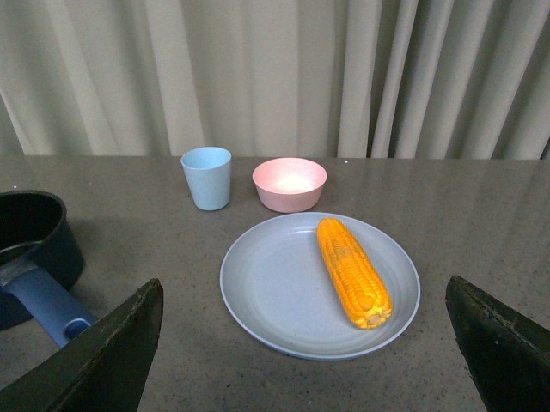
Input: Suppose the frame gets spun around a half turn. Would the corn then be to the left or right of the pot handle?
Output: Left
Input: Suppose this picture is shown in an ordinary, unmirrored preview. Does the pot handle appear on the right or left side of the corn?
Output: Left
